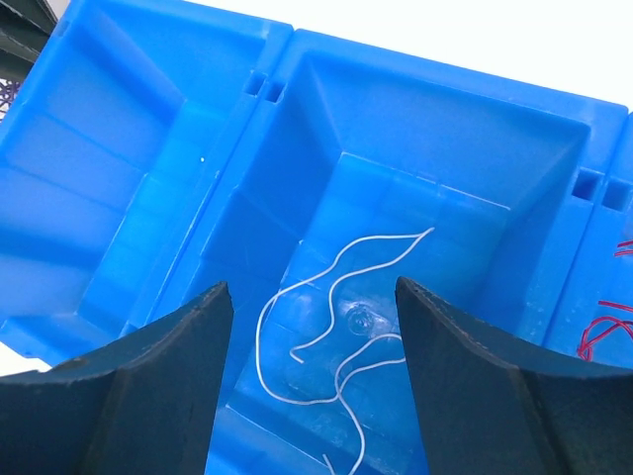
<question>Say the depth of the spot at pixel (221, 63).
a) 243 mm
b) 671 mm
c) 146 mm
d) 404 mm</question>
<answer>a</answer>
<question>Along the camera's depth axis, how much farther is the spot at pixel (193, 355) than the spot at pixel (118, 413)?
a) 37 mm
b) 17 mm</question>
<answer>a</answer>
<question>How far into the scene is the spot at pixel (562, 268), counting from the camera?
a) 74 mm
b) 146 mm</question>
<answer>b</answer>
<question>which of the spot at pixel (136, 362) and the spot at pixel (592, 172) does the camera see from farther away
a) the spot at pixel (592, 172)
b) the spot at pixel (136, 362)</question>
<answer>a</answer>
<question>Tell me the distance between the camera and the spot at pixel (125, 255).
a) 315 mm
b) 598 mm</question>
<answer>a</answer>
